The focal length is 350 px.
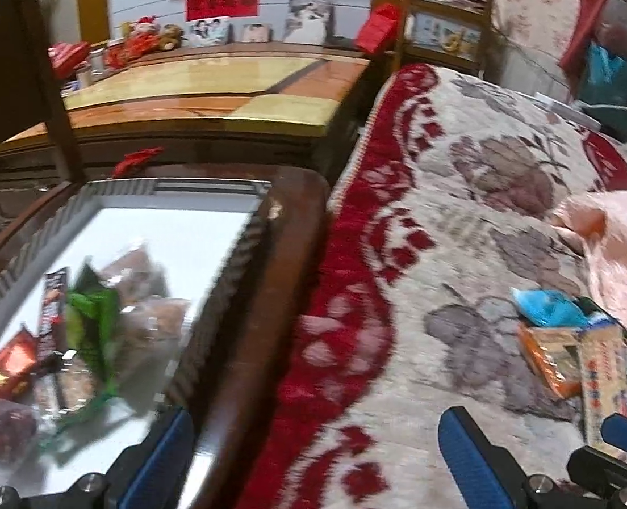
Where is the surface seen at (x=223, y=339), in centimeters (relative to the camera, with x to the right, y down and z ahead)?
(-6.1, 5.6, 22.5)

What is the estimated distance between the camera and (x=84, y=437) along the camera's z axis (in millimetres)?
159

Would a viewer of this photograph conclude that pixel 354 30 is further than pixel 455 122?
Yes

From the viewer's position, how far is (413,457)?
0.582ft

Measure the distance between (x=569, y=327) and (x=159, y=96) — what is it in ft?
2.764

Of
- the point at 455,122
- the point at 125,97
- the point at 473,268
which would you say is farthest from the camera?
the point at 125,97

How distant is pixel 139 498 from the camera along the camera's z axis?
0.061m

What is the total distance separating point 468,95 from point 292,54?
0.888 m

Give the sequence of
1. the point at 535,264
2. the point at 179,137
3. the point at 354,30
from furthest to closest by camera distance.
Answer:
the point at 354,30
the point at 179,137
the point at 535,264

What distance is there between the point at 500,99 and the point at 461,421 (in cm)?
62.1

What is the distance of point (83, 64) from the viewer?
107.5 cm

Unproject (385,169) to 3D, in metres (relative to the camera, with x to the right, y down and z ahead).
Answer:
(0.098, -0.118, 0.465)

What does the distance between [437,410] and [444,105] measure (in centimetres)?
45.8

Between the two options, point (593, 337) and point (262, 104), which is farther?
point (262, 104)

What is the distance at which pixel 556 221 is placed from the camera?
1.403 feet

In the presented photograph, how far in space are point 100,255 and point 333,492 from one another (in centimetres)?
28.7

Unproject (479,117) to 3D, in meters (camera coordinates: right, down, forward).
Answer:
(0.253, -0.224, 0.471)

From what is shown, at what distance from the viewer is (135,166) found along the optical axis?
0.421 meters

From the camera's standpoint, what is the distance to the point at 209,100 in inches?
24.63

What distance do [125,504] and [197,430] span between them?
13.0cm

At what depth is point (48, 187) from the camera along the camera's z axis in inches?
29.98

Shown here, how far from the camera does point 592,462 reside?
9.3cm

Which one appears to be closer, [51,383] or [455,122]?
[51,383]
